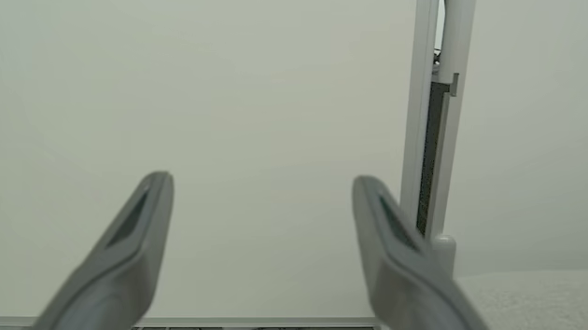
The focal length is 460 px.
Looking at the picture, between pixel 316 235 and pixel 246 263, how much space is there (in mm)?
127

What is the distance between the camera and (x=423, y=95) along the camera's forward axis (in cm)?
67.6

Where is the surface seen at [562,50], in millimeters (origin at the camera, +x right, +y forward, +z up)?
(374, 653, 160)

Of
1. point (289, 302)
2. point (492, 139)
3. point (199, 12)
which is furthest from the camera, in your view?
point (289, 302)

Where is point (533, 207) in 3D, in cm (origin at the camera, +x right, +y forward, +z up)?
(37.7, 74.1, -6.8)

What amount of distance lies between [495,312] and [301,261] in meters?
0.40

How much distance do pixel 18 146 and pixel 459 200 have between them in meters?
0.70

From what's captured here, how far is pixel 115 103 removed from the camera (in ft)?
2.17

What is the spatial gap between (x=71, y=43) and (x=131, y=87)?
0.10 meters

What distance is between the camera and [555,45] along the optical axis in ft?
2.13

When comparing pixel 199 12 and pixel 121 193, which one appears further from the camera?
pixel 121 193

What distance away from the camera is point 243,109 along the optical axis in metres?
0.67

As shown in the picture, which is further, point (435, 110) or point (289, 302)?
point (289, 302)

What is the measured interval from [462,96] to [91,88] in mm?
541

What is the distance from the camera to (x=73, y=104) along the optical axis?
657 mm

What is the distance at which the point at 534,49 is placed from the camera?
652 mm

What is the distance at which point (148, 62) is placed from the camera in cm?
64.2

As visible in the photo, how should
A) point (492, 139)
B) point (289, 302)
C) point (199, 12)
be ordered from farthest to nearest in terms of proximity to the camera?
point (289, 302)
point (492, 139)
point (199, 12)

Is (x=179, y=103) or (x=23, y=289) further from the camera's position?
(x=23, y=289)

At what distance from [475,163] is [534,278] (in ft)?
0.93

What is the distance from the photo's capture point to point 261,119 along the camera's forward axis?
677 mm

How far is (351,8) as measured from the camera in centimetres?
62.7

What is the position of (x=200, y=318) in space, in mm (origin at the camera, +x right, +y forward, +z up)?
(-168, 795, -272)
